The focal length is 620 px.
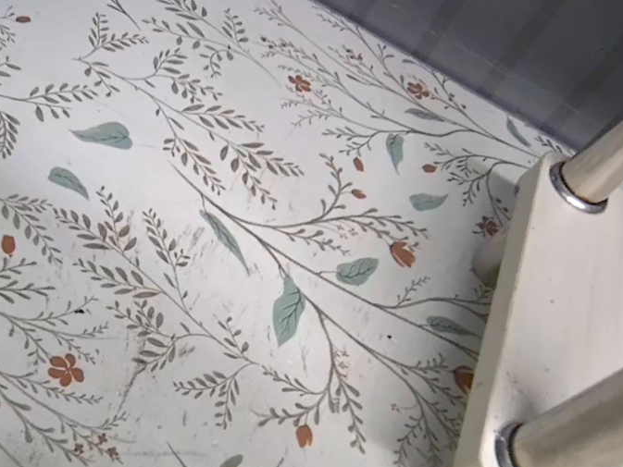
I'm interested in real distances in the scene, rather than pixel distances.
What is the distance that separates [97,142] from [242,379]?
0.140 meters

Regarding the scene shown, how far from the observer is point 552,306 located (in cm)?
28.8

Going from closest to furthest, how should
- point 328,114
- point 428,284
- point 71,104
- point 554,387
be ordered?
point 554,387 < point 71,104 < point 428,284 < point 328,114

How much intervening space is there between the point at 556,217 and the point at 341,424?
136 millimetres

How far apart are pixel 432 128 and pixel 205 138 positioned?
0.546ft

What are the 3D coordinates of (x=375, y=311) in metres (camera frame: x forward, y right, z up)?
(0.336, 0.031, -0.039)

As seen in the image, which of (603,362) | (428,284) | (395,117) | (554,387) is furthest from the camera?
(395,117)

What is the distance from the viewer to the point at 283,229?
34.2 cm

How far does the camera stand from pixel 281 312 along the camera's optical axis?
1.014 feet

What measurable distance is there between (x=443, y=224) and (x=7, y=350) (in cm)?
26.1

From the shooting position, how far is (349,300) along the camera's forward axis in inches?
13.10

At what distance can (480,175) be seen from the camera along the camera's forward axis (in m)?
0.447

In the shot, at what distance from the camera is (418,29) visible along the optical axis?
0.537 m

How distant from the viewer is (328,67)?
446mm

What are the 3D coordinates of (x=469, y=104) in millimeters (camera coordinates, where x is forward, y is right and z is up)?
(493, 103, 78)

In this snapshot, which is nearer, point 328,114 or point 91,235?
point 91,235

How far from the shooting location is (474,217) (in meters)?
0.417

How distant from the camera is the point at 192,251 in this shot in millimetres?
306

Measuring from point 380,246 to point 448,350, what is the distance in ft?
0.213

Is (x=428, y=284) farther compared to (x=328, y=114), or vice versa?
(x=328, y=114)

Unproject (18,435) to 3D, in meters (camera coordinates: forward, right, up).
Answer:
(0.214, -0.111, -0.071)

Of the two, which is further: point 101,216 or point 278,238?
point 278,238

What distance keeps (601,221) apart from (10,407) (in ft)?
0.938
